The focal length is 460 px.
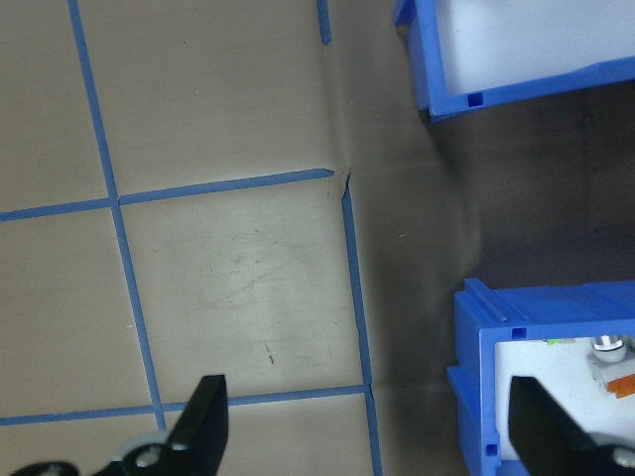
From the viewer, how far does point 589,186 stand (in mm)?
453

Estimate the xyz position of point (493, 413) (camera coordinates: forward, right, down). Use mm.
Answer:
(353, 132, 134)

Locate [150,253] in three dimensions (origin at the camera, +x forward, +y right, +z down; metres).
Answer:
(0.491, -0.183, 0.016)

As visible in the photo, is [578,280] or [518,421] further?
[578,280]

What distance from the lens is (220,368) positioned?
0.51m

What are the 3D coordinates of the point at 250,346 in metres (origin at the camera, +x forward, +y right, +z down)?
(0.502, -0.078, 0.118)

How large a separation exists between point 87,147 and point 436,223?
0.37 meters

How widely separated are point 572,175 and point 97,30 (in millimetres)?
491

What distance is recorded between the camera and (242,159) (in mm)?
467

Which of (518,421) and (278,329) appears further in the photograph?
(278,329)

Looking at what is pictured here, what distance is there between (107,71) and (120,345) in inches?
11.47

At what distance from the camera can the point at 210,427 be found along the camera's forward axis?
12.3cm

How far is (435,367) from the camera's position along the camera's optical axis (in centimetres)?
49.4

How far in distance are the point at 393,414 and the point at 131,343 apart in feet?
0.98

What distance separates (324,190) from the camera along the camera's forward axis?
468 millimetres

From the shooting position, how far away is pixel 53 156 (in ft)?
1.57

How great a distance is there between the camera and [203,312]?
0.50m

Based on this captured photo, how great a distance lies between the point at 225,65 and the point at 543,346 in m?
0.42

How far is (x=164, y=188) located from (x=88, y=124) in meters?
0.10

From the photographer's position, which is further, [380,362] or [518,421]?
[380,362]

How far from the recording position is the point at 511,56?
40.6 cm
